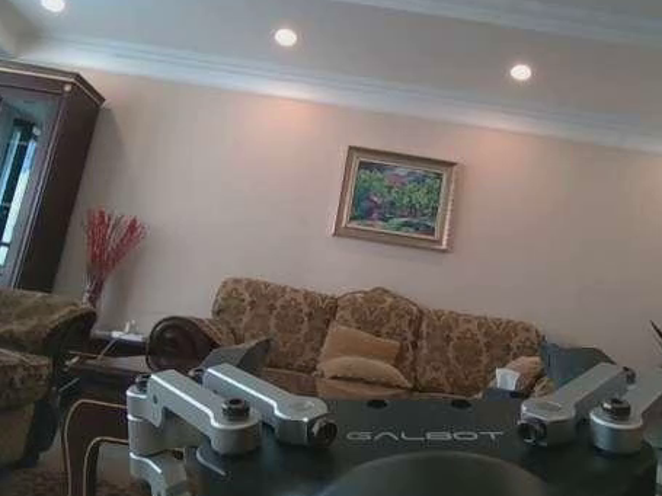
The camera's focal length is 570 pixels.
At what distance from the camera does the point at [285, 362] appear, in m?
3.204
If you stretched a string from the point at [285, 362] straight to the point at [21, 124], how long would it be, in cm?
232.0
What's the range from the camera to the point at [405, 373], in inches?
135.6
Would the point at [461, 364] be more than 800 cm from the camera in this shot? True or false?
False
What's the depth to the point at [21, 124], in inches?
148.3
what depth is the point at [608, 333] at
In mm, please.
3739
